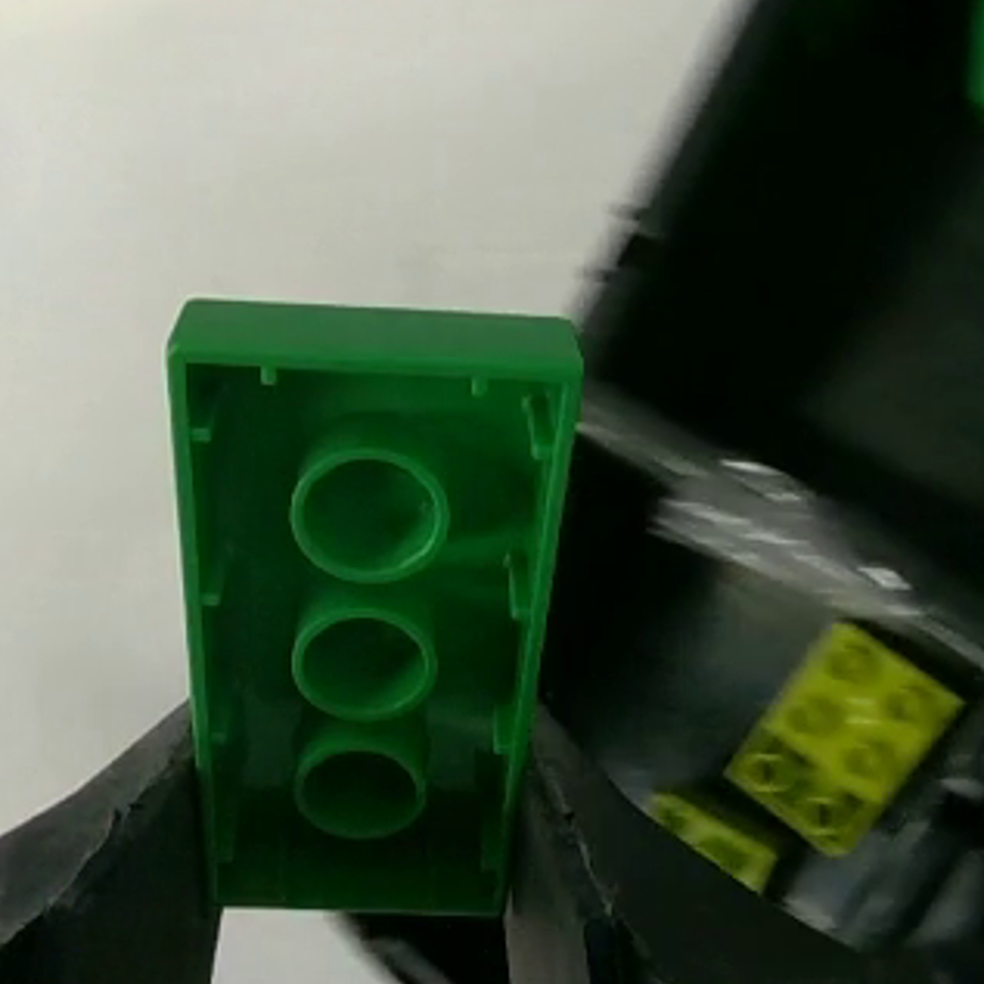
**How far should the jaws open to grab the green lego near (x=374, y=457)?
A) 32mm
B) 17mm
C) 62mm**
A

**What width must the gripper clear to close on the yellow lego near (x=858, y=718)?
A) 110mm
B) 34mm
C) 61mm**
B

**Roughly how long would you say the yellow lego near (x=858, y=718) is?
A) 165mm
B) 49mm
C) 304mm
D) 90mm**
B

